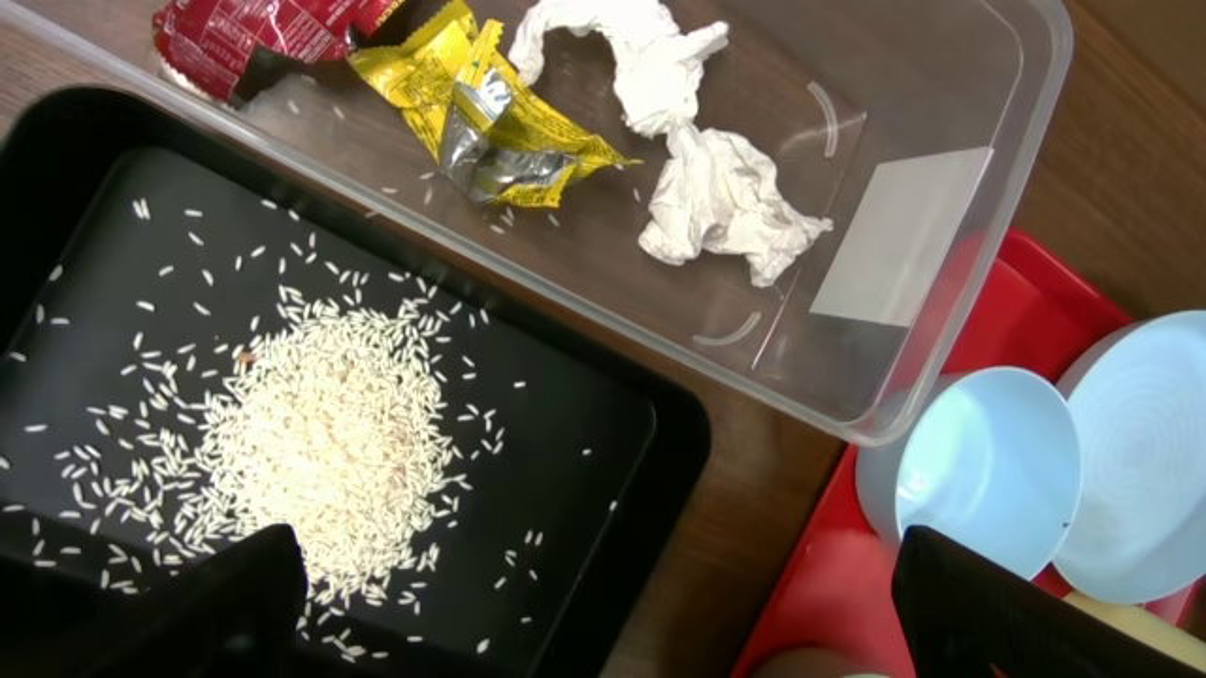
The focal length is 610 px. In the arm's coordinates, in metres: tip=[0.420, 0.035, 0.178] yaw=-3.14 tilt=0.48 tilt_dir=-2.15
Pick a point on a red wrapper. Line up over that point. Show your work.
Red wrapper: pixel (211, 31)
Spot straight below the gripper: (485, 393)
Offset right in the image ~ -0.097 m
Offset up in the image ~ 0.134 m
Image right, in the arm's axes = (cos(yaw), sin(yaw)) = (cos(-3.14), sin(-3.14)) = (-1.000, -0.002)
Image up, in the arm's axes = (-sin(yaw), cos(yaw)) = (0.002, -1.000)
Move = offset right * image right + offset up * image up = -0.097 * (-1.000, -0.002) + 0.134 * (0.002, -1.000) = (0.097, -0.134) m
New position = tip + move = (0.420, 0.035) + (0.097, -0.134) = (0.517, -0.099) m
Distance to move = sqrt(0.097**2 + (-0.134)**2) = 0.165 m
Lined up to begin with (within 0.02 m)? 0.165 >= 0.02, so no
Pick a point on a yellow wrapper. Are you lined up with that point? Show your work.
Yellow wrapper: pixel (428, 72)
Spot straight below the gripper: (485, 393)
Offset right in the image ~ -0.024 m
Offset up in the image ~ 0.133 m
Image right, in the arm's axes = (cos(yaw), sin(yaw)) = (cos(-3.14), sin(-3.14)) = (-1.000, -0.002)
Image up, in the arm's axes = (-sin(yaw), cos(yaw)) = (0.002, -1.000)
Move = offset right * image right + offset up * image up = -0.024 * (-1.000, -0.002) + 0.133 * (0.002, -1.000) = (0.024, -0.133) m
New position = tip + move = (0.420, 0.035) + (0.024, -0.133) = (0.444, -0.098) m
Distance to move = sqrt(0.024**2 + (-0.133)**2) = 0.135 m
Lined up (within 0.02 m)? 0.135 >= 0.02, so no
